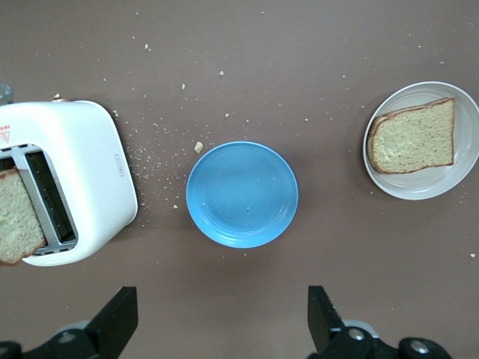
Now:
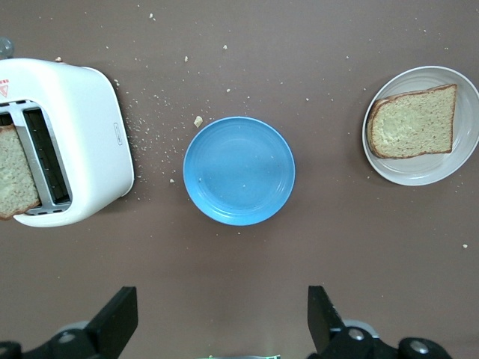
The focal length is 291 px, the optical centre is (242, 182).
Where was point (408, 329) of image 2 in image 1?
hidden
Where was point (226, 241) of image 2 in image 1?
[232, 263]
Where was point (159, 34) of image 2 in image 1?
[155, 63]
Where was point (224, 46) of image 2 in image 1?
[221, 72]
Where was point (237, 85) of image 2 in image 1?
[236, 110]
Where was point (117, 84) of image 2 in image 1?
[116, 114]
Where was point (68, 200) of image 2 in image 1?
[74, 237]
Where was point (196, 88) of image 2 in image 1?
[195, 115]
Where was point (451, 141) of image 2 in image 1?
[452, 154]
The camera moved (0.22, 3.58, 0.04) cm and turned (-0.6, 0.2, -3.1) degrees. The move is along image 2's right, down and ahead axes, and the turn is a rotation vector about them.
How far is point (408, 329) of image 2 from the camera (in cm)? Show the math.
Match in image 1: hidden, so can't triangulate
Depth by eye ≈ 61.2 cm
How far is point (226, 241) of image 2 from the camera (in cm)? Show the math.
Match in image 1: (232, 263)
Lens distortion: small
Corrected for the turn = (232, 263) rotated by (0.6, -0.2, 3.1) degrees = (227, 259)
Disparity in y = 259 − 241 = 18 px
Pixels from centre = 259 − 182 = 77 px
Depth = (focal length × move down − pixels from centre × move ahead) / disparity = (291 × 3.58 − 77 × 0.04) / 18 = (1041.78 − 3.08) / 18 = 1038.7 / 18 = 57.7 cm
